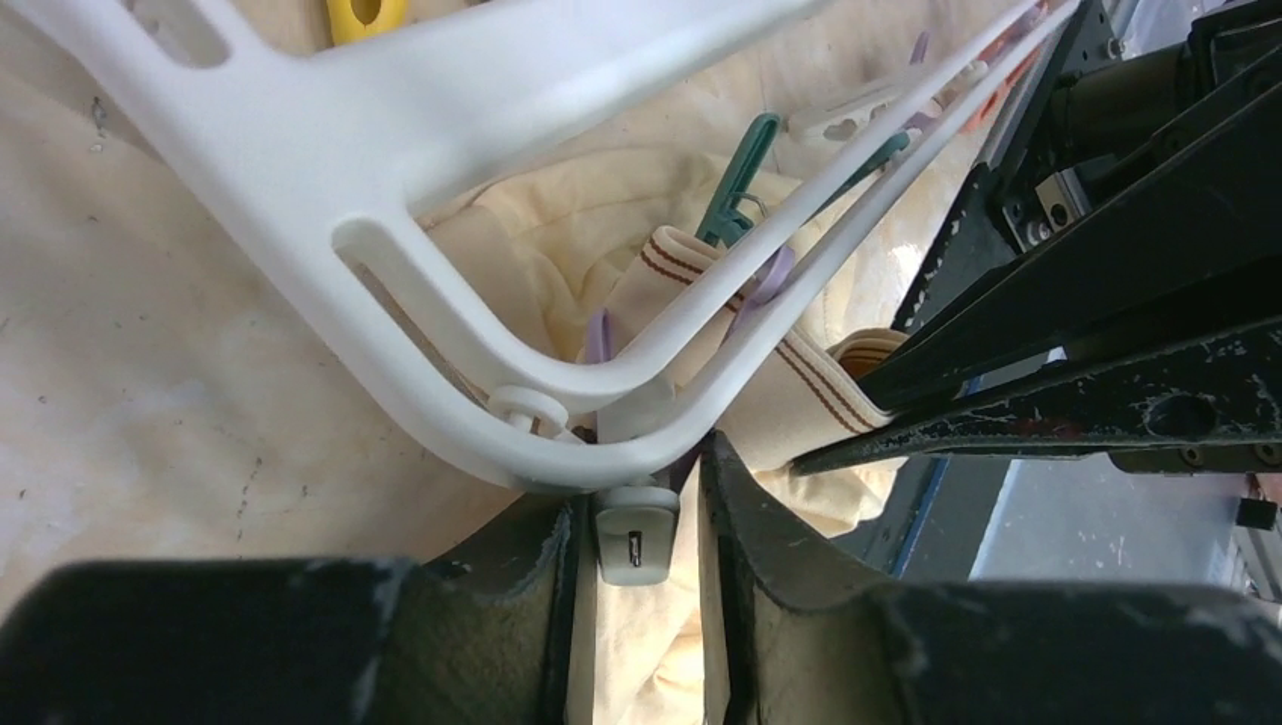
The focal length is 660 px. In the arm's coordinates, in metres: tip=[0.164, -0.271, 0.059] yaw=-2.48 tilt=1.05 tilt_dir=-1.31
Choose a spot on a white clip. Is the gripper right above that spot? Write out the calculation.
White clip: at (634, 509)
Spot straight below the gripper: (554, 436)
Gap right in the image ≈ -0.026 m, after correcting for the viewing angle (in raw pixels, the point is right of the landing spot)
Gap up in the image ≈ -0.007 m
Image right, in the arm's axes = (cos(yaw), sin(yaw)) = (cos(-2.48), sin(-2.48)) = (-0.789, -0.614)
Image up, in the arm's axes = (-sin(yaw), cos(yaw)) = (0.614, -0.789)
Move = gap right × image right + gap up × image up = -0.026 × (-0.789, -0.614) + (-0.007) × (0.614, -0.789) = (0.016, 0.021) m
New position = tip + move = (0.164, -0.271) + (0.016, 0.021) = (0.180, -0.250) m
Length of the move = √(0.016² + 0.021²) = 0.026 m
Lined up (within 0.02 m)? 0.026 ≥ 0.02, so no
